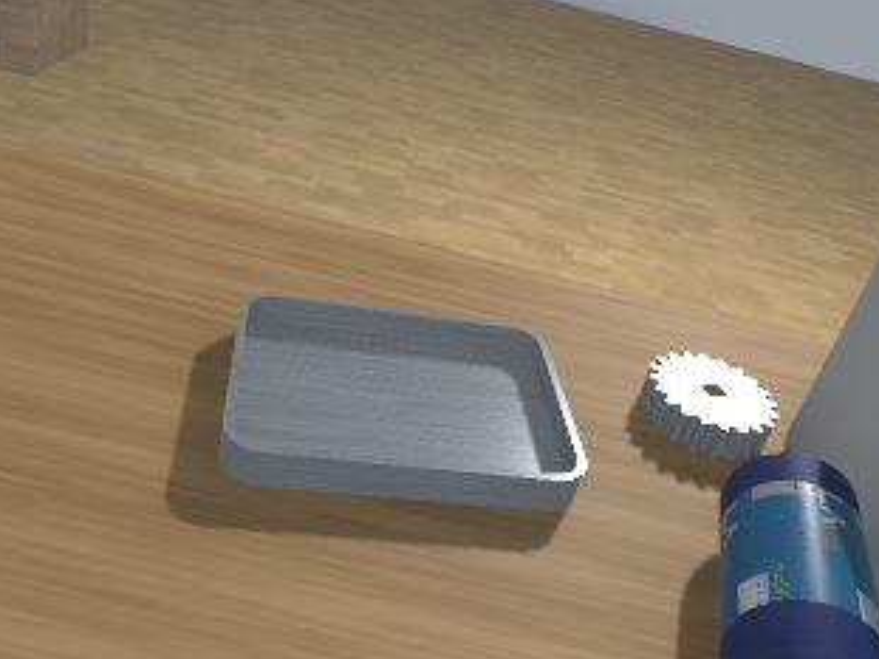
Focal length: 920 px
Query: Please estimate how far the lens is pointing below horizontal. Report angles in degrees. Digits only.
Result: 32
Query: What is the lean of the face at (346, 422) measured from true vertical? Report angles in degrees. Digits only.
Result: 90
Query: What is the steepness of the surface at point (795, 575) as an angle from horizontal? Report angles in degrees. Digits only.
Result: 26
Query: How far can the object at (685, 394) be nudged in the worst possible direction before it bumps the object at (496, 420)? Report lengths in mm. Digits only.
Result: 42
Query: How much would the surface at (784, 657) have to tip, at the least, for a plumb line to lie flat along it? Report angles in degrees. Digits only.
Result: 45
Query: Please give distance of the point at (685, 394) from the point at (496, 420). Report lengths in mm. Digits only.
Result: 81
